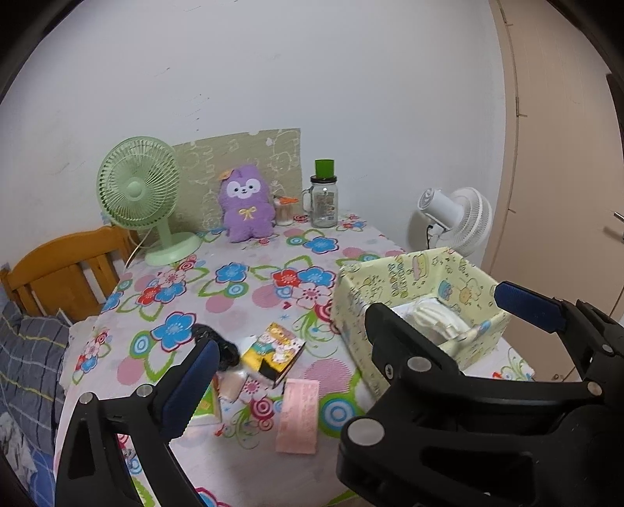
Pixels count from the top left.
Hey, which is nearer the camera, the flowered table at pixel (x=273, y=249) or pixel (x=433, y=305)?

Pixel (x=433, y=305)

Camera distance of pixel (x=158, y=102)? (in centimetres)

44.2 cm

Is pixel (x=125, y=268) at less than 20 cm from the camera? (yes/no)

No

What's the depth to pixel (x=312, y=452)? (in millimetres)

187 mm

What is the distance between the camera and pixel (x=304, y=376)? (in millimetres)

272 mm

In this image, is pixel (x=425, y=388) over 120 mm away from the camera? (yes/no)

No

